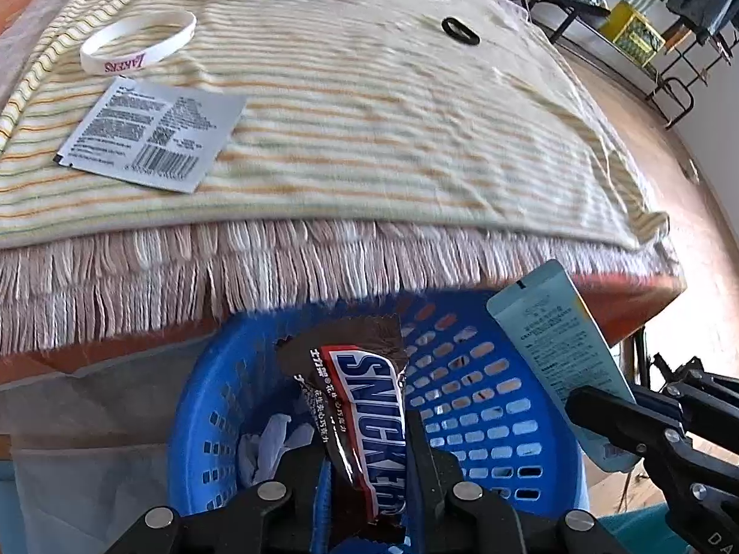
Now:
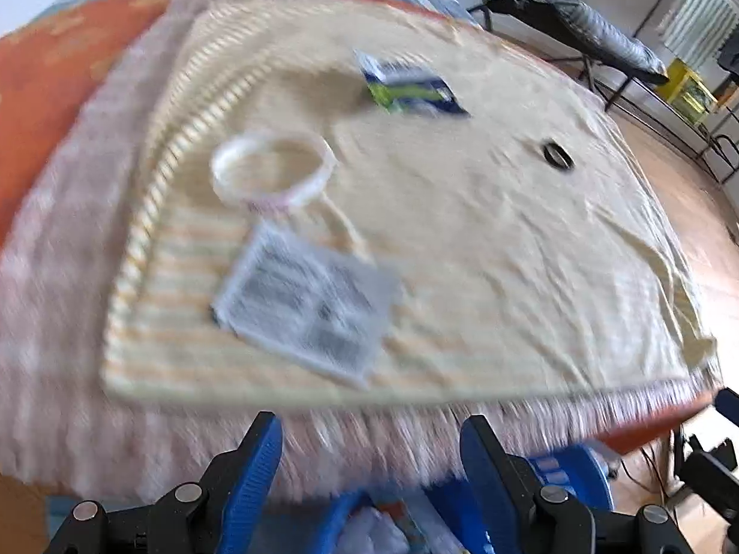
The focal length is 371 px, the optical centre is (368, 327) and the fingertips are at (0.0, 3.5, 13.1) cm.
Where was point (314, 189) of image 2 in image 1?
[172, 47]
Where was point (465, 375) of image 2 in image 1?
[323, 186]
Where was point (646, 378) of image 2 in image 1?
[583, 231]
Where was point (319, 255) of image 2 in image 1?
[166, 93]
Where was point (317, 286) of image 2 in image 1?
[158, 116]
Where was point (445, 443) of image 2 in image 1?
[298, 263]
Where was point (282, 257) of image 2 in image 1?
[129, 99]
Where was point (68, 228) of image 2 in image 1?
out of view
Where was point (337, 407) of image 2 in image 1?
[159, 217]
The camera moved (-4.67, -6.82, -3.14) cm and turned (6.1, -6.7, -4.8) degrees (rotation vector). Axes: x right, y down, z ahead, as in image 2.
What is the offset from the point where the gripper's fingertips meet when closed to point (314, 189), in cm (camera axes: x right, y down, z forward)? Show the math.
Same point in image 1: (172, 47)
Lens distortion: too large to triangulate
Estimated depth: about 19.9 cm
Right of the camera: about -3.1 cm
Down from the camera: about -7.8 cm
From the fingertips = (right, down, depth) - fingertips = (-3.1, -7.8, 19.9) - (0.0, 3.5, 13.1) = (-3.1, -11.3, 6.8) cm
Is that point where the fingertips would close? no
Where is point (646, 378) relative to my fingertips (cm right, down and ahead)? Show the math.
Same point in image 1: (583, 231)
Lens distortion: too large to triangulate
Estimated depth: about 22.9 cm
Right of the camera: about 21.9 cm
Down from the camera: about 4.0 cm
From the fingertips = (right, down, depth) - fingertips = (21.9, 4.0, 22.9) - (0.0, 3.5, 13.1) = (21.9, 0.5, 9.8) cm
Is that point where the fingertips would close? no
